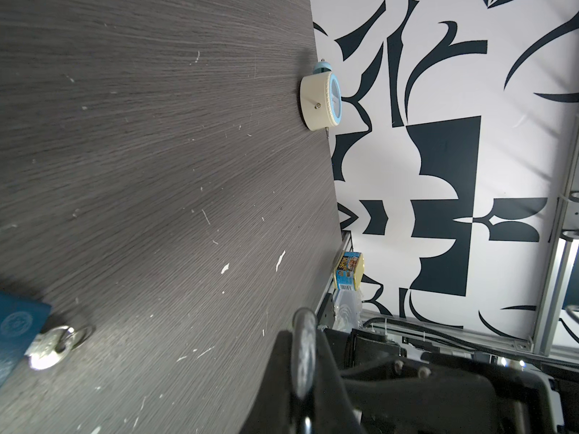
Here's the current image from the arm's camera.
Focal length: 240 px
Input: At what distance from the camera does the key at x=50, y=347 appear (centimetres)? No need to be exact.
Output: Around 14 cm.
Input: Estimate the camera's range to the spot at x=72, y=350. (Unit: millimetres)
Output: Estimated at 148 mm.
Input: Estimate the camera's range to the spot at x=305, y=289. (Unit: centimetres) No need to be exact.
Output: Estimated at 43 cm.
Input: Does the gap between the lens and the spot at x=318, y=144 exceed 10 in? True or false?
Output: true
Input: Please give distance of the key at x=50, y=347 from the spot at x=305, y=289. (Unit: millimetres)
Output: Straight line: 340 mm.
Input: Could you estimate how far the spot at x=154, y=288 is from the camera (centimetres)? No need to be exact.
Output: Around 19 cm.
